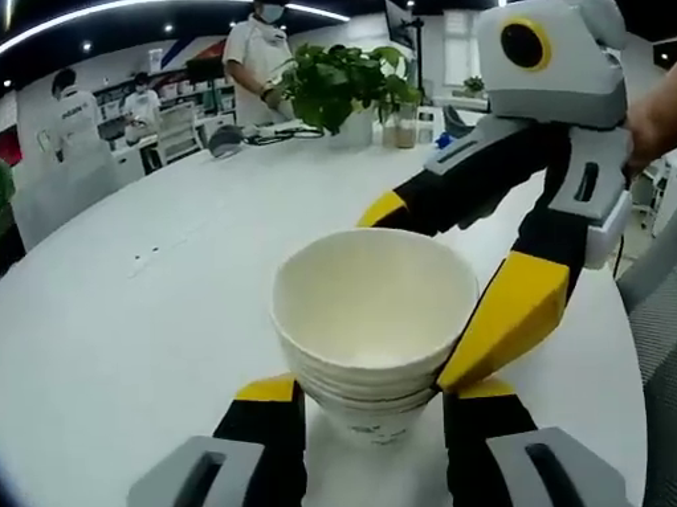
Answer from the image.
viewer distance to the spot at pixel (x=259, y=298): 10.4 inches.
the spot at pixel (x=419, y=88) or the spot at pixel (x=162, y=379) farther away: The spot at pixel (x=419, y=88).
nearer to lens (the spot at pixel (x=296, y=61) / the spot at pixel (x=402, y=3)): The spot at pixel (x=296, y=61).
extra camera distance the spot at pixel (x=463, y=238) compared to the spot at pixel (x=441, y=302): 8.7 inches.
distance the spot at pixel (x=259, y=298) to the spot at pixel (x=162, y=379): 4.9 inches.
